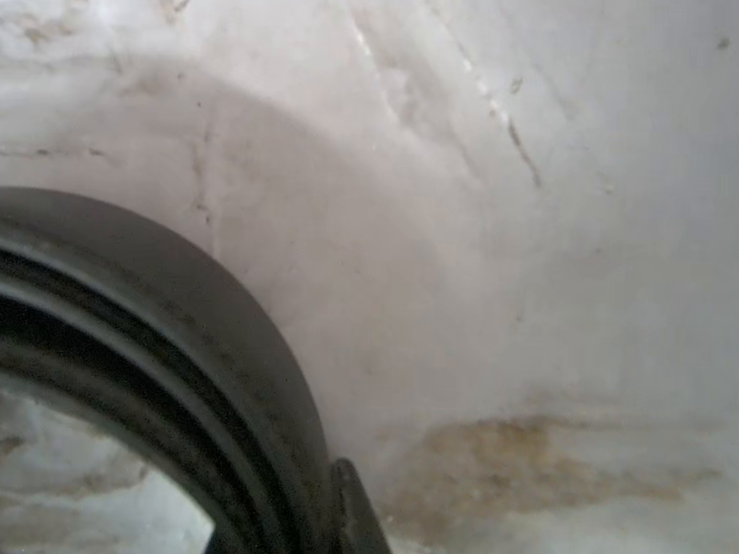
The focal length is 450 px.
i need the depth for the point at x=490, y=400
99 mm.

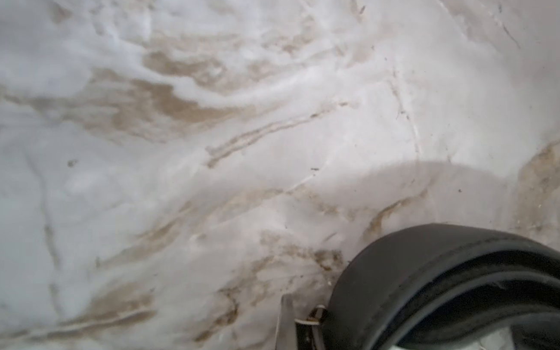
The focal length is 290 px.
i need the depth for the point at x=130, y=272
85 mm.

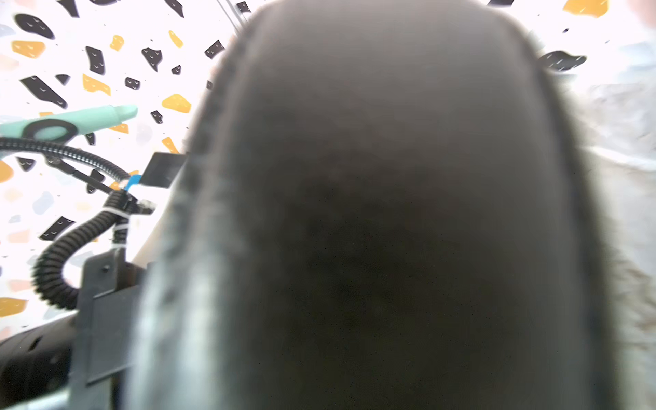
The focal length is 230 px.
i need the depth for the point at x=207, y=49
566 mm.

